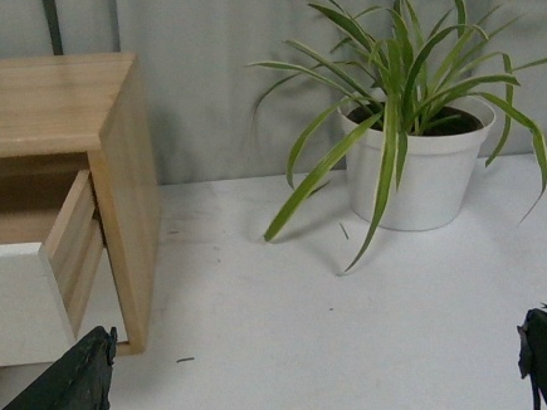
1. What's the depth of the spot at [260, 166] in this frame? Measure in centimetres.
About 73 cm.
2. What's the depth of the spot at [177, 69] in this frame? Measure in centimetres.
About 63 cm.
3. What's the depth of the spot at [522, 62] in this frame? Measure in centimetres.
About 68 cm.
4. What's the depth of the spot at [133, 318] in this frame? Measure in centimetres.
About 42 cm.
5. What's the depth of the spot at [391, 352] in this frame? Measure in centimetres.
About 45 cm.
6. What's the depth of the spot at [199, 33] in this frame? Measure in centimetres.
About 61 cm.
